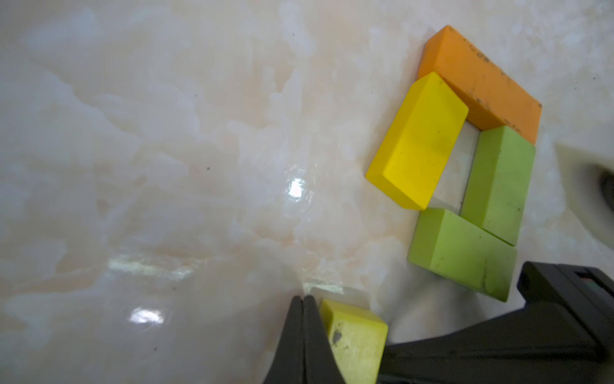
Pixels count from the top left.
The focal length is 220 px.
Relative to the claw's center line in the wrist camera, how far up or down is the bright yellow rectangular block @ (415,143)? (Unit: cm) -> Up: 6 cm
Relative to the claw's center line in the wrist camera, how far up or down is the flat orange rectangular block @ (481,83)? (Unit: cm) -> Up: 8 cm
Where is the scuffed lemon-yellow rectangular block @ (354,339) relative to my fingertips, in my own frame? (Unit: cm) -> Right: 2 cm, down: 0 cm and back: 1 cm
If I wanted my jaws lined up with the bright yellow rectangular block @ (415,143), how far would I slide sideways? (Unit: cm) -> Right: 5 cm
